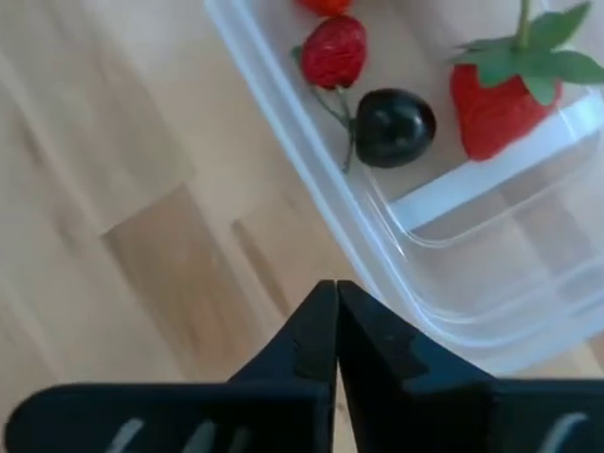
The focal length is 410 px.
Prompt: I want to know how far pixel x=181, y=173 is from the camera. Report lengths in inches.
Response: Approx. 5.9 inches

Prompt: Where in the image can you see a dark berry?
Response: x=395, y=126

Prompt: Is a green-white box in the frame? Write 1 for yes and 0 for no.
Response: 0

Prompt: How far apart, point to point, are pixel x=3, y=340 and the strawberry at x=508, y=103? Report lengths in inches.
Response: Approx. 7.9 inches

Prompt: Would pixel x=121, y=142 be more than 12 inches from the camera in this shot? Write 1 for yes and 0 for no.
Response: 0

